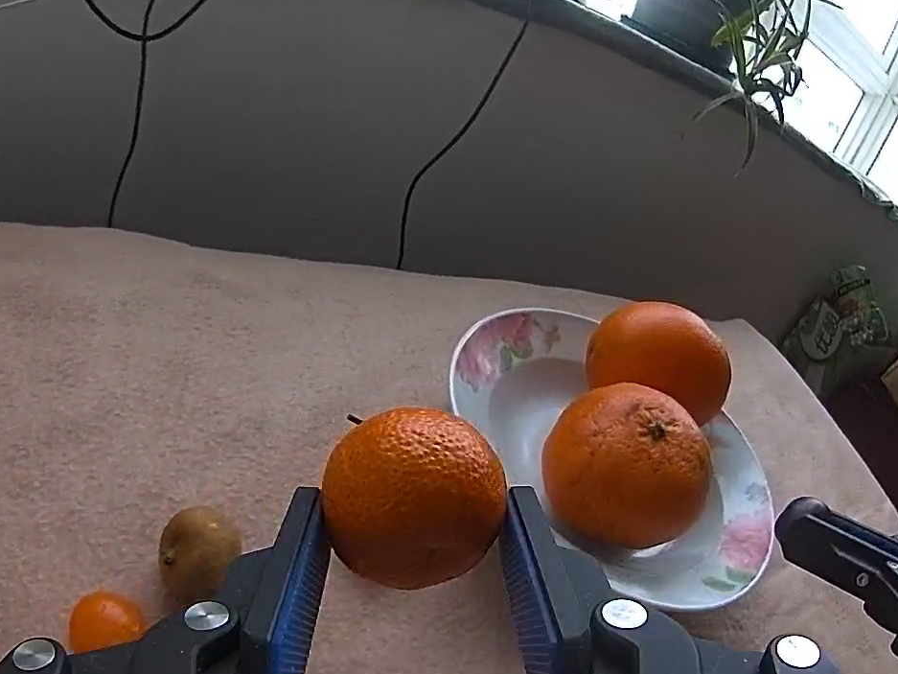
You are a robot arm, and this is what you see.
Question: quick check: the pink blanket at (99,383) or the floral plate at (519,365) closer to cam?
Answer: pink blanket

Question: Is the width of the orange at (413,486) above 0.05 m? (Y/N)
Answer: N.

Question: How far from the camera would you say the orange at (413,486) is (m)? A rough figure will do. Digits only.
Answer: 0.10

Question: In the actual world, the potted plant at (701,2) is how far from the floral plate at (519,365) (m)? A rough figure will do. Digits only.
Answer: 0.47

